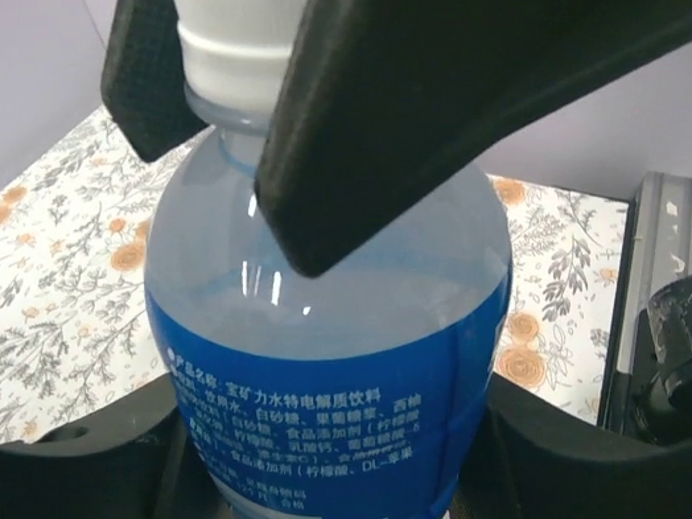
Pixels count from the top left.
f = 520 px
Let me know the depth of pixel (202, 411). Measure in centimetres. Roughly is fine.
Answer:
7 centimetres, roughly.
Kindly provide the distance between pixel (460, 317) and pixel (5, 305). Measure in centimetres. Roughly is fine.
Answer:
That's roughly 58 centimetres.
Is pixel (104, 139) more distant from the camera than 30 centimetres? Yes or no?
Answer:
Yes.
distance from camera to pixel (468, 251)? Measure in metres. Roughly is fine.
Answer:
Looks like 0.07 metres.
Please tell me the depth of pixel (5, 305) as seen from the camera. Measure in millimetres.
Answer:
517 millimetres or so.
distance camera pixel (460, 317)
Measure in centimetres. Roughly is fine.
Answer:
Roughly 7 centimetres from the viewpoint.
